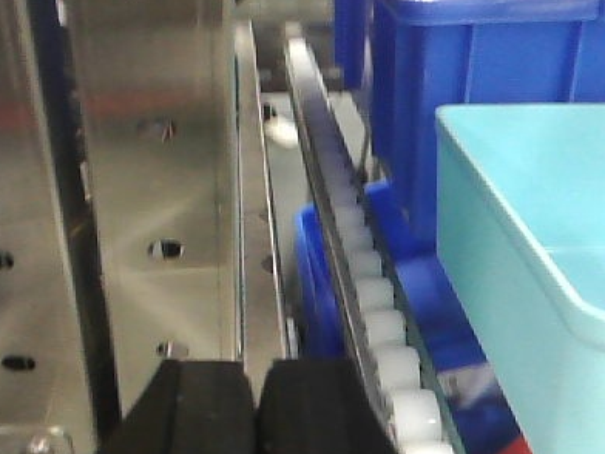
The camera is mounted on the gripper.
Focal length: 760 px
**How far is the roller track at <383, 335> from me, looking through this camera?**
The camera is 45.1 cm from the roller track at <383, 335>.

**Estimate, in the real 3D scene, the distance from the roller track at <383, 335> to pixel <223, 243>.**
About 19.0 cm, straight-line.

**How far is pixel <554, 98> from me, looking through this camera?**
Around 48.7 cm.

